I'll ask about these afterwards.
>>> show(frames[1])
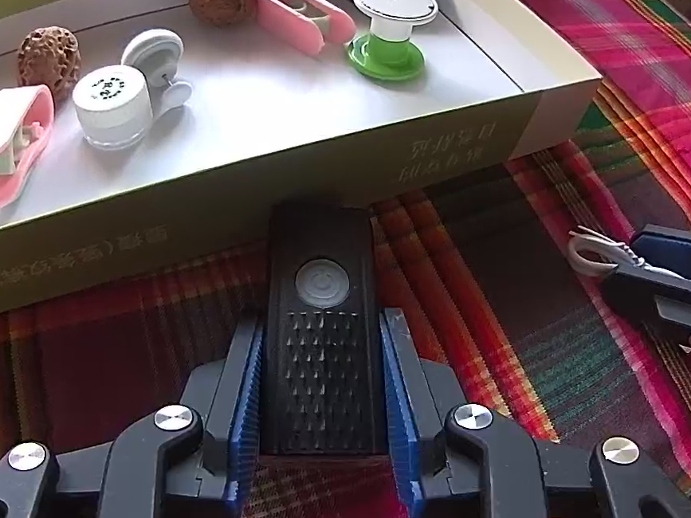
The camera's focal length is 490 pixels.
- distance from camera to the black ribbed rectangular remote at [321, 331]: 11.4 centimeters
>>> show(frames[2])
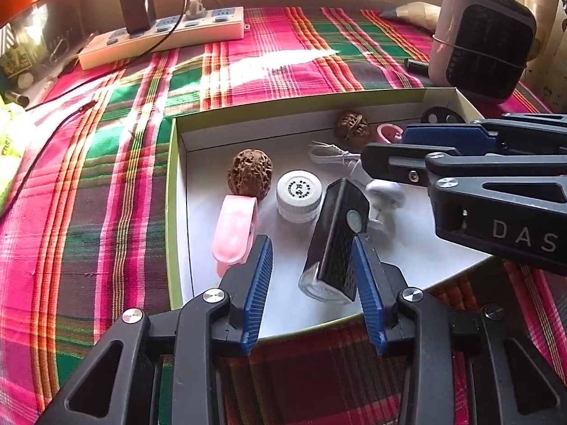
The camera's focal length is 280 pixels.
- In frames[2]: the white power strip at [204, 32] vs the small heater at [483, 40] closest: the small heater
